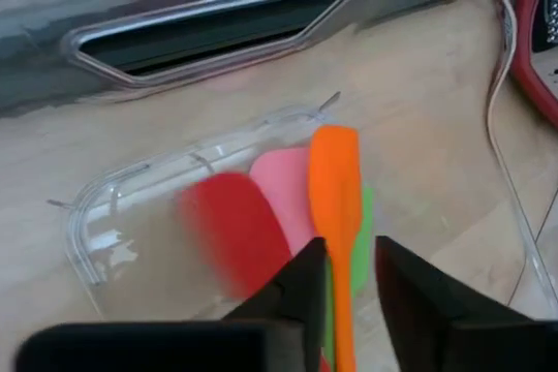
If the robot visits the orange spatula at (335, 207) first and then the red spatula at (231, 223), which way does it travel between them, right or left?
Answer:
Left.
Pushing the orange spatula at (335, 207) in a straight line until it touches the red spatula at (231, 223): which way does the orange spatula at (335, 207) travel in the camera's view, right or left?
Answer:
Left.
